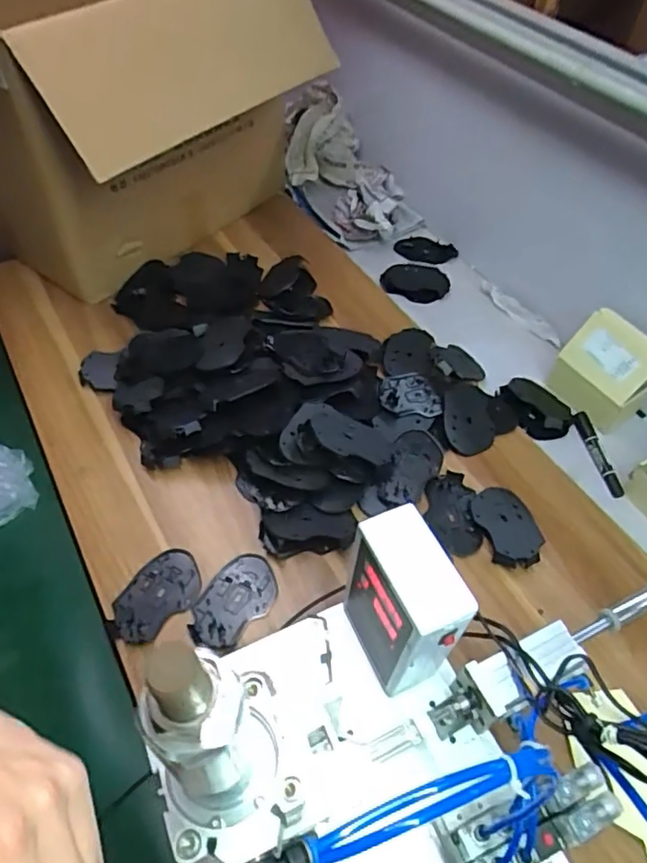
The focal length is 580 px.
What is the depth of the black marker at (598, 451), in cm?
84.4
